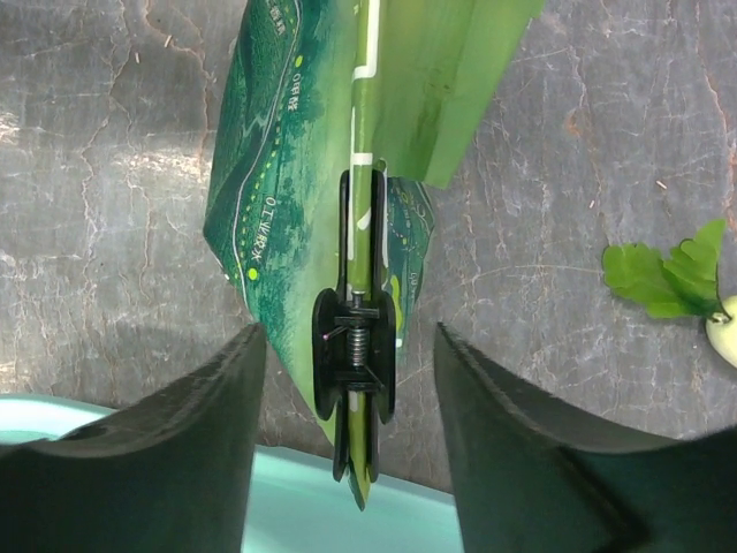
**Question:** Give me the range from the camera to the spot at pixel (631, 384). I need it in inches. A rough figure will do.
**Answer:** The depth is 15 inches.

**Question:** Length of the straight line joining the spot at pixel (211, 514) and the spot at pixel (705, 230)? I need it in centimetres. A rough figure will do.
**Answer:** Best guess: 34 centimetres.

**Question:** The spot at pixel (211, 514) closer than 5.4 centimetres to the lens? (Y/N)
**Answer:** N

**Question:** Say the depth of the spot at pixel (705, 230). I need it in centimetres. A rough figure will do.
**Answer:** Roughly 32 centimetres from the viewpoint.

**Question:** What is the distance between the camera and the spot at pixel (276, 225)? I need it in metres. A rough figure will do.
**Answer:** Depth: 0.18 metres.

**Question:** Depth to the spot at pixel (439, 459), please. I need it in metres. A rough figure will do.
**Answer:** The depth is 0.35 metres.

